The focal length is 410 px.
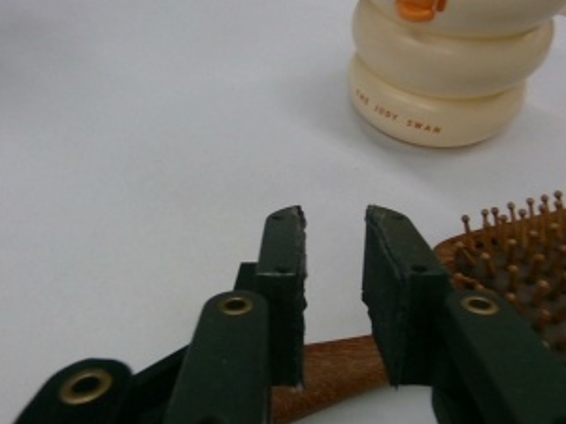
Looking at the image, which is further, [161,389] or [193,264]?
[193,264]

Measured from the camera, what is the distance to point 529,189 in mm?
211

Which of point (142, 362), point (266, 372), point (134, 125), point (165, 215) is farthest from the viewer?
point (134, 125)

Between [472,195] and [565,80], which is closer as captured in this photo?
[472,195]

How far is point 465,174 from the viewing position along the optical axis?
0.718 ft

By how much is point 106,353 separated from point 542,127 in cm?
26.4

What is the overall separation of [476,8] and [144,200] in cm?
17.8

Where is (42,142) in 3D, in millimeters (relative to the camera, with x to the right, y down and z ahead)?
(-142, -41, 248)

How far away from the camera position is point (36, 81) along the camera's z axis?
289 millimetres

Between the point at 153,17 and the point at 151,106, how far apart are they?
12.3cm

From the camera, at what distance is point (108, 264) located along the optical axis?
7.53 inches

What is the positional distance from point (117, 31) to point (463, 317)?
1.149 ft

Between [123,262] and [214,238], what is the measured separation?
42 mm

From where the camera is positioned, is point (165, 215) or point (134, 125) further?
point (134, 125)

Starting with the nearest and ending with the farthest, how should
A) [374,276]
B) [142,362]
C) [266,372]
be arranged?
[266,372], [374,276], [142,362]

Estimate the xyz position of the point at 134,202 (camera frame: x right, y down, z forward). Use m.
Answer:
(-0.076, -0.005, 0.215)

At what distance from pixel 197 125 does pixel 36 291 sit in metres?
0.126

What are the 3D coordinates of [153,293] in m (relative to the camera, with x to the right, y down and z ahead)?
(-0.056, 0.035, 0.181)

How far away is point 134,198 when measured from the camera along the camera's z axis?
216 mm

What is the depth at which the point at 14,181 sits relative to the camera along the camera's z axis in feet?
0.746

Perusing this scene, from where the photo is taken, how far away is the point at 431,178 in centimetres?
21.8

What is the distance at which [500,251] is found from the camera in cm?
15.9

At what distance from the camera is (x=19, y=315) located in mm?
176
